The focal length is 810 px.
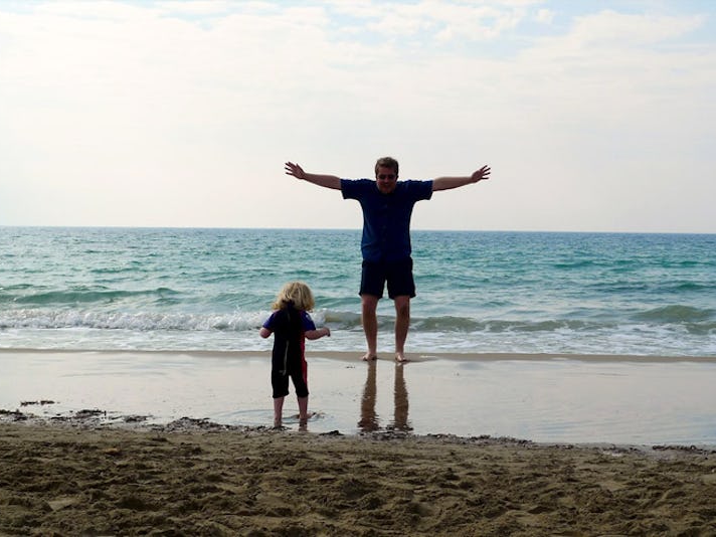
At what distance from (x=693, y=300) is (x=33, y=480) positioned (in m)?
18.5

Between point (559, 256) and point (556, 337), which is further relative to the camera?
point (559, 256)

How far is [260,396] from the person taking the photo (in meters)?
6.61

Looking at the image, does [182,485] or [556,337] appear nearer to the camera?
[182,485]

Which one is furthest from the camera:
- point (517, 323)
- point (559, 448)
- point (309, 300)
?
point (517, 323)

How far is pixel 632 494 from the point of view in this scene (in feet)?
11.8

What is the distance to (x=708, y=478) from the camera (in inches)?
154

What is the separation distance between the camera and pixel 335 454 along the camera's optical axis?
172 inches

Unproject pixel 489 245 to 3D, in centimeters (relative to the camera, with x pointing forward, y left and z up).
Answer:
(5634, -909, 157)

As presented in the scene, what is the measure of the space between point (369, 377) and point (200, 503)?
410 centimetres

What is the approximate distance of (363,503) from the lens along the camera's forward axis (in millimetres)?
3442

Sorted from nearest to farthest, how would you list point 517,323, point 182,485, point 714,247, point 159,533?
point 159,533, point 182,485, point 517,323, point 714,247

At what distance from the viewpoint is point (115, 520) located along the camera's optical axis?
315 cm

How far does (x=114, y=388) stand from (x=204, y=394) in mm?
849

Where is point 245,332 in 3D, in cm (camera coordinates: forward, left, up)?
(1225, 169, -96)

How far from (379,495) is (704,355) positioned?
23.5ft

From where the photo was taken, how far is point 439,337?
11.5 metres

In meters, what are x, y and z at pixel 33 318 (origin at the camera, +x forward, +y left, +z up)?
(13.77, 5.51, -0.85)

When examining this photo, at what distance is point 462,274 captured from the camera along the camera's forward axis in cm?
2662

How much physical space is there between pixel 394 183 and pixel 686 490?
14.6ft

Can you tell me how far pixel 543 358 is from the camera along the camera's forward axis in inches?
350

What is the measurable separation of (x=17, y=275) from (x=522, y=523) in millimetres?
24125

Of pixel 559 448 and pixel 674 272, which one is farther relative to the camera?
pixel 674 272
